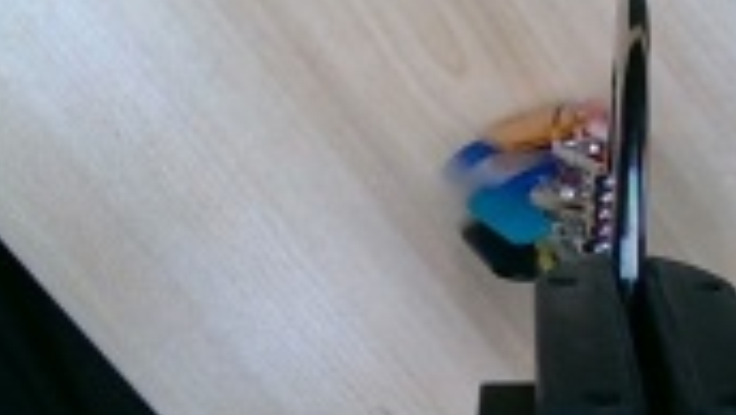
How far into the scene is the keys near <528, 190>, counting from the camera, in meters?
0.258 m

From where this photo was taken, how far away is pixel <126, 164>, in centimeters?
28.9 cm

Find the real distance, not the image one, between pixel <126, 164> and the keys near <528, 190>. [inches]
4.6 in

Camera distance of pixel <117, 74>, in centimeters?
28.7 cm

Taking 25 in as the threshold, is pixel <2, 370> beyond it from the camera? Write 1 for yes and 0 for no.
0

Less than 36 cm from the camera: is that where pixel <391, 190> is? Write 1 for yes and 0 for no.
1

